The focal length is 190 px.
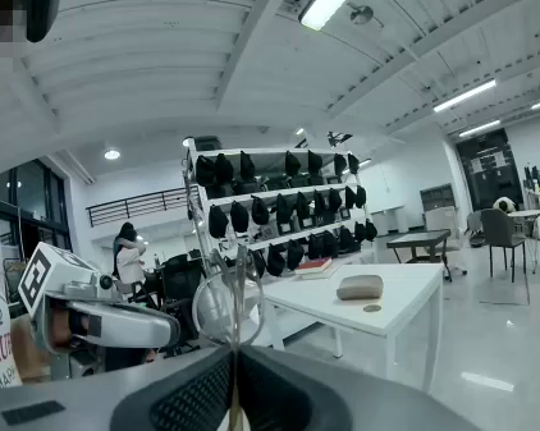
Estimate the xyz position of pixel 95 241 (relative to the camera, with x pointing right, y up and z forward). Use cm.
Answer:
(-603.7, -68.1, 508.6)

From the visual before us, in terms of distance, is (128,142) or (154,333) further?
(128,142)

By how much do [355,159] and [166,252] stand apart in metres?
6.15

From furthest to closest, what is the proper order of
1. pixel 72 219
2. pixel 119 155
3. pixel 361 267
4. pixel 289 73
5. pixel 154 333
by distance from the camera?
1. pixel 119 155
2. pixel 72 219
3. pixel 289 73
4. pixel 361 267
5. pixel 154 333

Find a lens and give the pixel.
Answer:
(225, 306)

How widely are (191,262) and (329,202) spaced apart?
61.21 inches

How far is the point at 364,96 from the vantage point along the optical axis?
2.66m

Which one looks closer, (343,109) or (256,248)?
(256,248)

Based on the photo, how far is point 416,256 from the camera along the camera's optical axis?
7.400 feet

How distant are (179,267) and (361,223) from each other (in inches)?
82.11

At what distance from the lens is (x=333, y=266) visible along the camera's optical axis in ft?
3.74

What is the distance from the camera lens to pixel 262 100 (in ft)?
8.50

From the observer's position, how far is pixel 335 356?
1255mm

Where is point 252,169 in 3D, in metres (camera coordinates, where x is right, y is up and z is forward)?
(-0.141, 0.394, 1.645)

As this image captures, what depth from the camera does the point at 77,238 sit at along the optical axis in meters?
4.09

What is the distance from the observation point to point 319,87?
2593 mm

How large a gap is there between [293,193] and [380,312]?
1432 mm

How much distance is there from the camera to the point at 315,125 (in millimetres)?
3004
